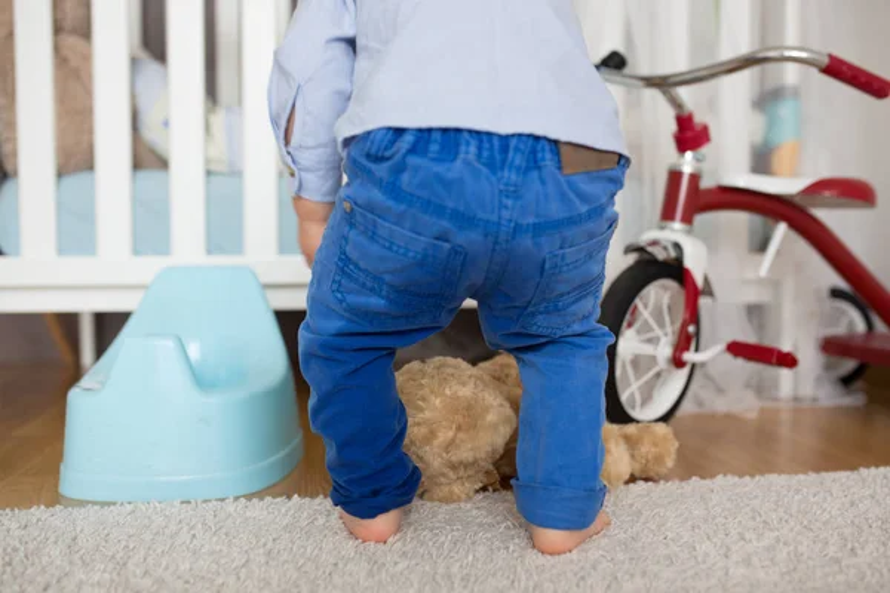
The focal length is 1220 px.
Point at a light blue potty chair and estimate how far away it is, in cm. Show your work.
Pixel: (184, 396)
Opposite edges: (95, 500), (267, 304)
Size in pixels = sqrt((267 - 95)^2 + (500 - 304)^2) = 261 px
Real size: about 29.4 cm
Depth = focal length * real size / size in pixels = 1220 * 29.4 / 261 = 137.4 cm
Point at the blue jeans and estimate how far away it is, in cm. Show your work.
Pixel: (422, 283)
Opposite edges: (463, 132), (531, 524)
Size in pixels = sqrt((531 - 463)^2 + (524 - 132)^2) = 398 px
Real size: about 37.1 cm
Depth = focal length * real size / size in pixels = 1220 * 37.1 / 398 = 113.7 cm
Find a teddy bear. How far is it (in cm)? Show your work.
Pixel: (488, 430)
Opposite edges: (405, 409), (675, 460)
Size in pixels = sqrt((675 - 405)^2 + (460 - 409)^2) = 275 px
Real size: about 30.6 cm
Depth = focal length * real size / size in pixels = 1220 * 30.6 / 275 = 135.8 cm
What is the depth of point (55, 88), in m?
1.838
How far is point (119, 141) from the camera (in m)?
1.799
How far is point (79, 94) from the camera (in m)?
1.847
